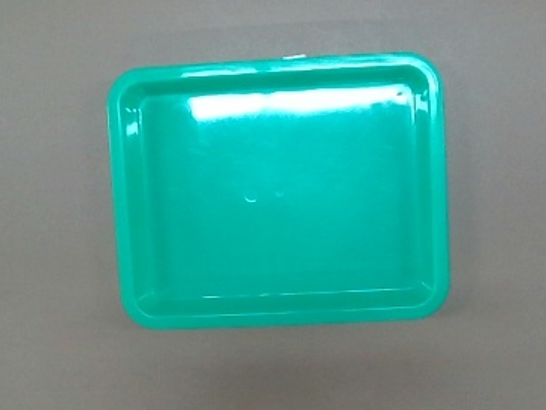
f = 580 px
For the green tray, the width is 13.0 inches.
